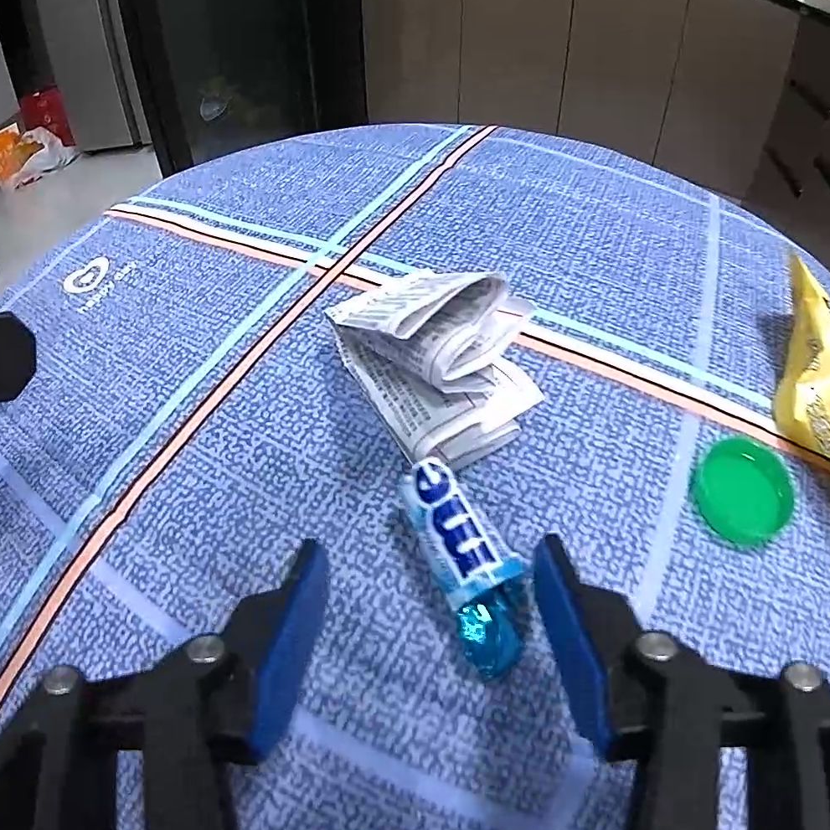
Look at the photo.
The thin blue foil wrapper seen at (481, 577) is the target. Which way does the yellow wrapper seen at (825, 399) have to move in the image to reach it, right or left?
Left
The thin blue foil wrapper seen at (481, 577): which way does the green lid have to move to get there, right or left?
Left
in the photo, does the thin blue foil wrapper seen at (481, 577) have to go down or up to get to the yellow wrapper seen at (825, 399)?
Up
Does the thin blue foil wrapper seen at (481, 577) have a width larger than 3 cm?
No
